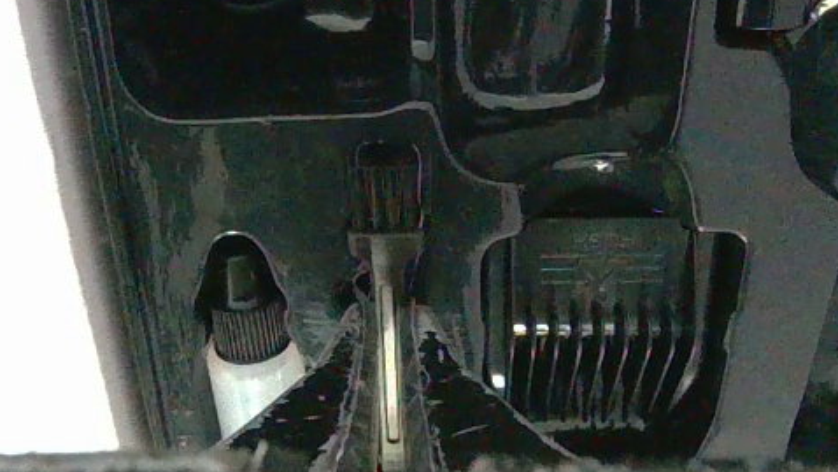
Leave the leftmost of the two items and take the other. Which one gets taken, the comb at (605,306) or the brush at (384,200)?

The comb.

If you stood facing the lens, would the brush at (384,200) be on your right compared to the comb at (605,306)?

Yes.

